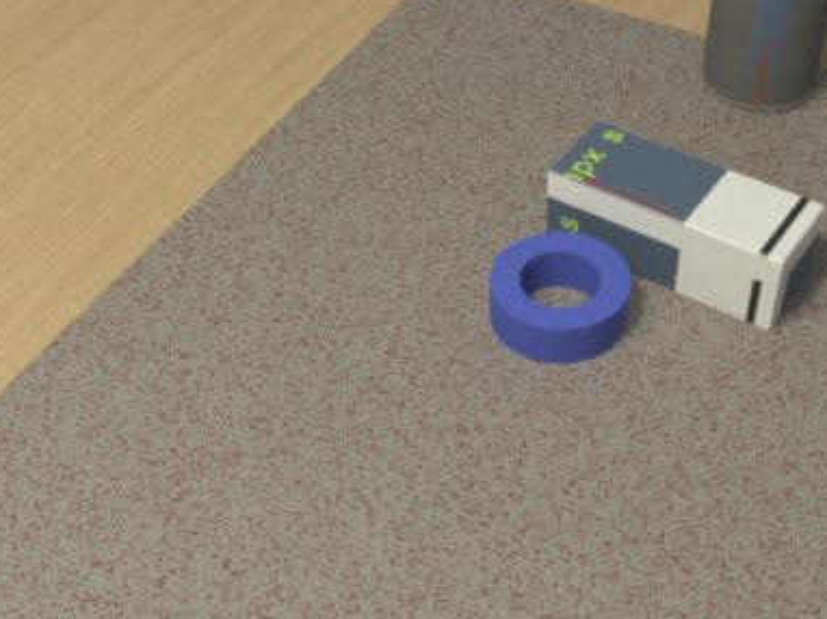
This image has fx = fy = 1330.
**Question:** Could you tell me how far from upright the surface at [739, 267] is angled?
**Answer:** 0°

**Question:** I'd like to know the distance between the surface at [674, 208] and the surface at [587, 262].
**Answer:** 0.039 m

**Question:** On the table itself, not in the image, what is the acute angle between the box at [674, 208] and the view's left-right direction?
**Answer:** 35°

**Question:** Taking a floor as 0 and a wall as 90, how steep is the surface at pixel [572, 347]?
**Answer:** 90°

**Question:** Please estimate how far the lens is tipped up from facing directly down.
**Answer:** 46°

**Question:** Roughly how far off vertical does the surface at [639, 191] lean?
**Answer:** 89°

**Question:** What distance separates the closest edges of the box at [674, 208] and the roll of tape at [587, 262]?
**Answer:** 0.008 m

